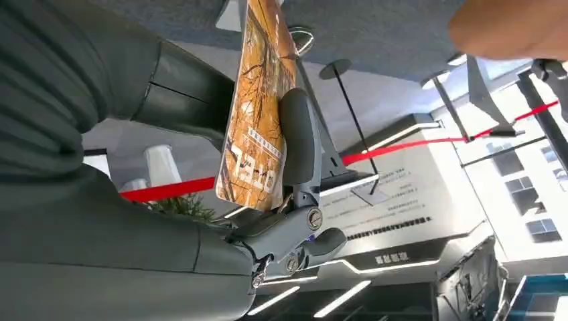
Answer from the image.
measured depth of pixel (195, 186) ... 114.0cm.
